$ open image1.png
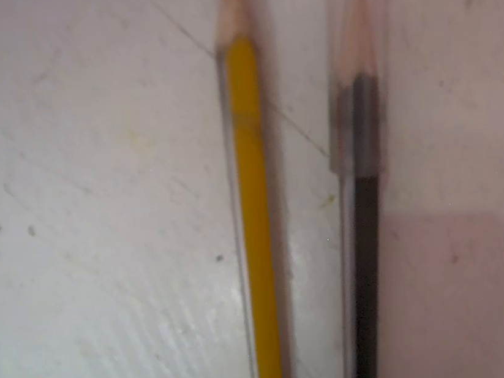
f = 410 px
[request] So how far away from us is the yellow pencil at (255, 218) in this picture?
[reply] 8.4 cm.
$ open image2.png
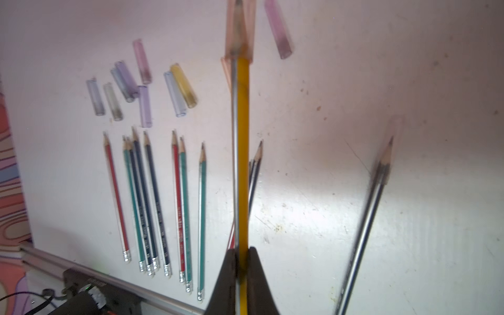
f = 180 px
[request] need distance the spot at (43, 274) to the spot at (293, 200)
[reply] 56.2 cm.
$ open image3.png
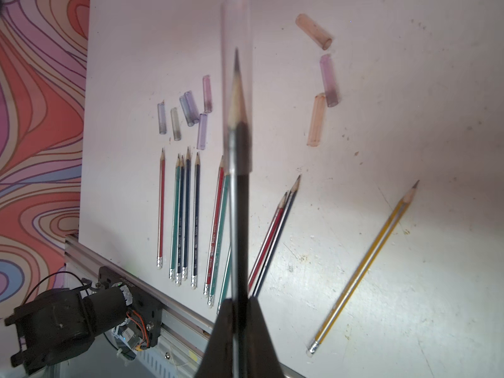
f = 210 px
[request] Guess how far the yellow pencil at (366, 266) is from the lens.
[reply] 20.3 cm.
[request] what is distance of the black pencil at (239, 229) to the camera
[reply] 9.1 cm.
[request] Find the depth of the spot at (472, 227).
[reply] 17.0 cm.
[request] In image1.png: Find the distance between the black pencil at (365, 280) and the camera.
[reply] 7.9 cm.
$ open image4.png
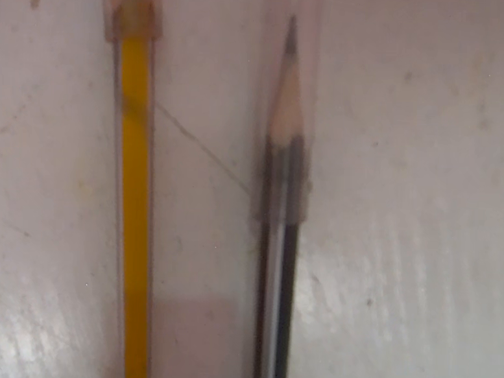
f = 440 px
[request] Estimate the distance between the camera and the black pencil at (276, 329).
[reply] 9.9 cm.
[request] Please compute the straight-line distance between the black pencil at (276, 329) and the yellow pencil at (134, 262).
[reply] 3.5 cm.
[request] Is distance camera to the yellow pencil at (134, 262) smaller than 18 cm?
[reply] Yes.
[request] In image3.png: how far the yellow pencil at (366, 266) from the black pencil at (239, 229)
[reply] 16.7 cm.
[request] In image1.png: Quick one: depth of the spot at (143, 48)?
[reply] 8.3 cm.
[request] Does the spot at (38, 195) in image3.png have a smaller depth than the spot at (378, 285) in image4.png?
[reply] No.
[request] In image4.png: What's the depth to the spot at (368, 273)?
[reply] 10.2 cm.
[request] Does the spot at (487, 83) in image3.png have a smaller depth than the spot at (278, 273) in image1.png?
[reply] No.
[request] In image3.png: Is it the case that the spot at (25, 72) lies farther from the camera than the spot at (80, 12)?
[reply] No.
